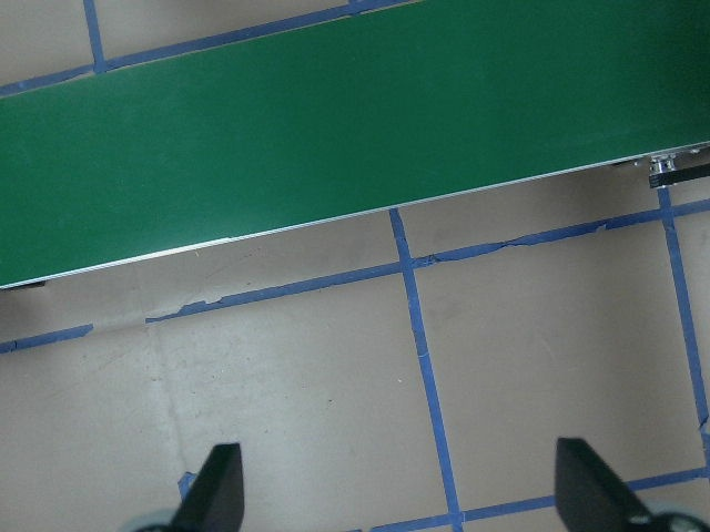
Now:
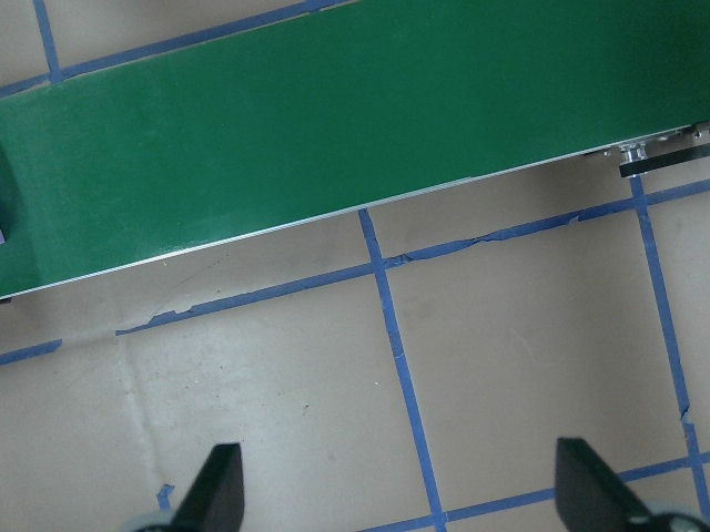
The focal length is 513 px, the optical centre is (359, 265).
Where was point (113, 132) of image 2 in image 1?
[159, 123]
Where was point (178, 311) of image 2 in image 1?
[208, 302]
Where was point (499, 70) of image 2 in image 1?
[538, 77]
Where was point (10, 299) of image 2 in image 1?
[43, 283]
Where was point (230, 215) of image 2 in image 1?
[269, 208]
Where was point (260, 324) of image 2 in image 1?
[288, 317]
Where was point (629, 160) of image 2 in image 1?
[659, 171]
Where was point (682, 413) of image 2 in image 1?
[701, 424]
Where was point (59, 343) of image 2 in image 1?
[89, 327]
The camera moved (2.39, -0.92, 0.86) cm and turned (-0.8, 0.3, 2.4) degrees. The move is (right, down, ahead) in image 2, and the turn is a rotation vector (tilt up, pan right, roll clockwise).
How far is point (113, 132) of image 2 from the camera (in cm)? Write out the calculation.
Match in image 1: (159, 123)
Lens distortion: small
Corrected for the turn = (159, 123) rotated by (0.8, -0.3, -2.4) degrees = (149, 124)
Shift in x = 149 - 113 = 36 px
Pixels from centre = 149 - 359 = -210 px
Depth = (focal length · move right - pixels from centre · move ahead) / shift = (513 · 2.39 - (-210) · 0.86) / 36 = (1226.07 - (-180.6)) / 36 = 1406.67 / 36 = 39.1 cm
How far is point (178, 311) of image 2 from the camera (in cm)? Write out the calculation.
Match in image 1: (208, 302)
Lens distortion: small
Corrected for the turn = (208, 302) rotated by (0.8, -0.3, -2.4) degrees = (207, 301)
Shift in x = 207 - 178 = 29 px
Pixels from centre = 207 - 359 = -152 px
Depth = (focal length · move right - pixels from centre · move ahead) / shift = (513 · 2.39 - (-152) · 0.86) / 29 = (1226.07 - (-130.72)) / 29 = 1356.79 / 29 = 46.8 cm
